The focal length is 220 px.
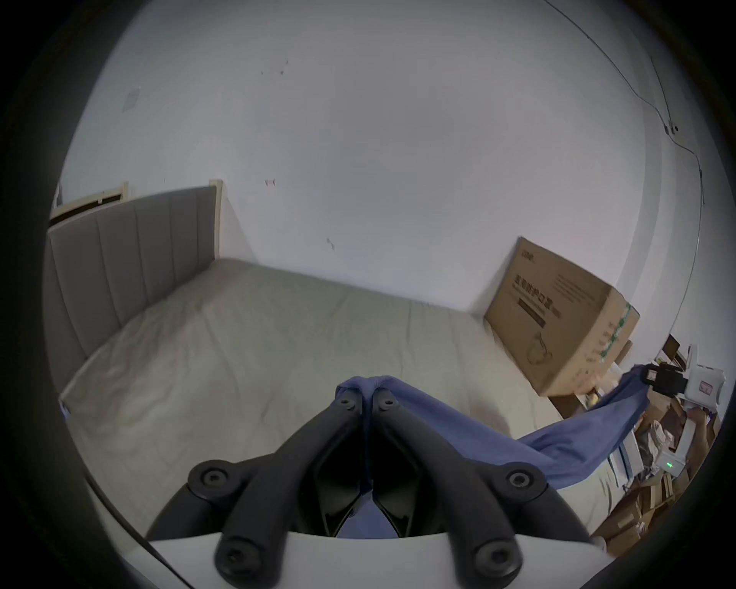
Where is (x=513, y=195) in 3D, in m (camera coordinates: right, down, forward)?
(0.715, -0.493, 0.843)

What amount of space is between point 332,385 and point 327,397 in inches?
1.63

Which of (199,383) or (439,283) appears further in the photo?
(439,283)

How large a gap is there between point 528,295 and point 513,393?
47.3cm

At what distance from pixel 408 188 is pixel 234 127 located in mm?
857

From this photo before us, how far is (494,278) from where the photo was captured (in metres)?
1.051

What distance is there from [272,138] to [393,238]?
71.2 centimetres

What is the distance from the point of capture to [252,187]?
2.669 feet

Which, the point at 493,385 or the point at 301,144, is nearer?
the point at 493,385

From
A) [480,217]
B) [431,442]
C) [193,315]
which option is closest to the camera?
[431,442]

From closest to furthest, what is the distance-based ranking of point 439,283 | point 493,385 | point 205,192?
point 493,385, point 205,192, point 439,283

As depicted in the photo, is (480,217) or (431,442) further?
(480,217)

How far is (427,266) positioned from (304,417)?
33.12 inches

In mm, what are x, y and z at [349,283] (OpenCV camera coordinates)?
(-93, -56, 1041)

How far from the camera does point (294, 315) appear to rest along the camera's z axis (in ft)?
2.310

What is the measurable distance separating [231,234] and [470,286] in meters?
1.247

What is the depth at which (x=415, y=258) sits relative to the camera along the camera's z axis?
99.4cm

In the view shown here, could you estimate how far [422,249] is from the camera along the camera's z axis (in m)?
0.975

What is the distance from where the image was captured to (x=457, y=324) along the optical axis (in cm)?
95.2

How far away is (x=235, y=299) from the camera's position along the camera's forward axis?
0.680 meters

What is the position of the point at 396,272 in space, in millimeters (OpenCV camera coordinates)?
(135, -110, 1024)

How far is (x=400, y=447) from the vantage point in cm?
6.5

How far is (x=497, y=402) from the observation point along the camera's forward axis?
560 mm
